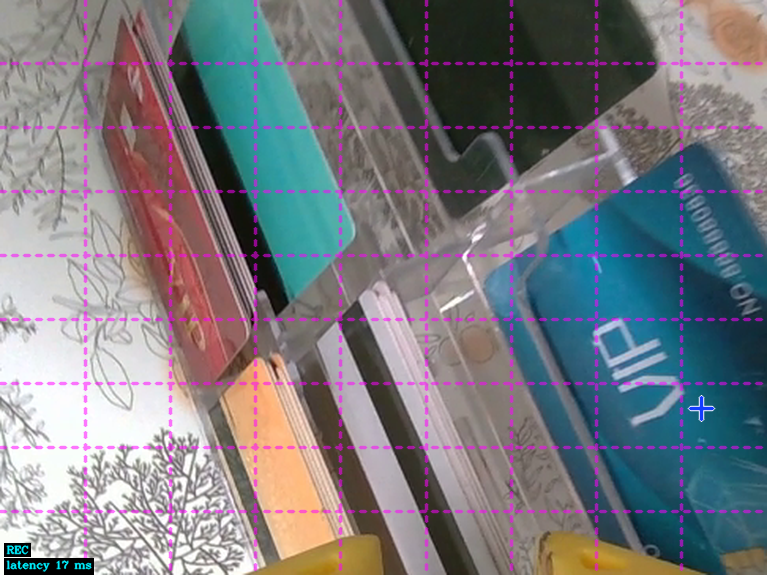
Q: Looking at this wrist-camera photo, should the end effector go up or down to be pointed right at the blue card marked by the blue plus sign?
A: up
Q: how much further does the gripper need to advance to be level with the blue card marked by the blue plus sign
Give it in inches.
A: 1.0in
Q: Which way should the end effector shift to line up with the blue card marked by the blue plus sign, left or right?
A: right
